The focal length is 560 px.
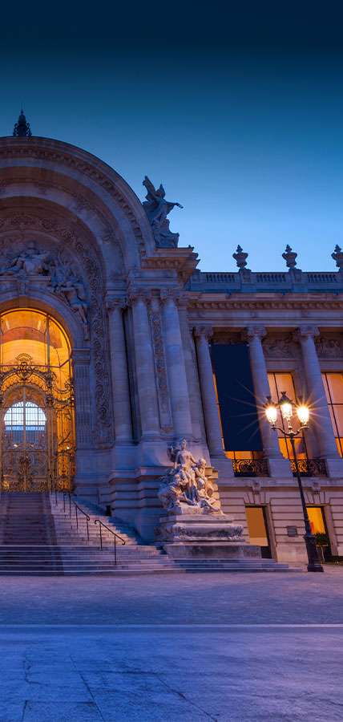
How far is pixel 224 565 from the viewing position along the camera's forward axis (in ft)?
44.3

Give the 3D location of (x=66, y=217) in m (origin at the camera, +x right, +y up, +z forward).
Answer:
(-4.33, 5.96, 23.41)

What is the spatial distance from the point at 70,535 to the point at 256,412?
1061 centimetres

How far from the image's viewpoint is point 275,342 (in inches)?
1019

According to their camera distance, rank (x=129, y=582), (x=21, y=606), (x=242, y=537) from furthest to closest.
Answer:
(x=242, y=537)
(x=129, y=582)
(x=21, y=606)

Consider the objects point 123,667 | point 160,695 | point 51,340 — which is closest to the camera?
point 160,695

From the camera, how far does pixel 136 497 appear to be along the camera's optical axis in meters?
18.5

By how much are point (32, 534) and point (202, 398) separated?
9955 mm

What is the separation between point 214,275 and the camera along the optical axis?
26.2m

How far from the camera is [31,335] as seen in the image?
24375mm

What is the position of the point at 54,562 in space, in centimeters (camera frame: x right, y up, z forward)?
(-273, -472, 1321)

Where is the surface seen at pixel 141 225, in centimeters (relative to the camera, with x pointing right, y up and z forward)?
(-116, 522, 2184)

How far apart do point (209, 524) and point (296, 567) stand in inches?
105

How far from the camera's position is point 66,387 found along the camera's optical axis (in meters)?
22.5

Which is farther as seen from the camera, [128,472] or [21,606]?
[128,472]

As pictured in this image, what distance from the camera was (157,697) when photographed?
2648mm

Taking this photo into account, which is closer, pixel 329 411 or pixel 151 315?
pixel 151 315

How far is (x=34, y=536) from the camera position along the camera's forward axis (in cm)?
1569

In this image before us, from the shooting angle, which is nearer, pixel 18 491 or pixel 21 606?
pixel 21 606

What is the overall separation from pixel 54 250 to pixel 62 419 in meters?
7.15

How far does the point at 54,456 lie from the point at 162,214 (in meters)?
10.4

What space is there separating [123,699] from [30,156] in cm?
2276

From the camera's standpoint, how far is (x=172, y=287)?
21.3 metres
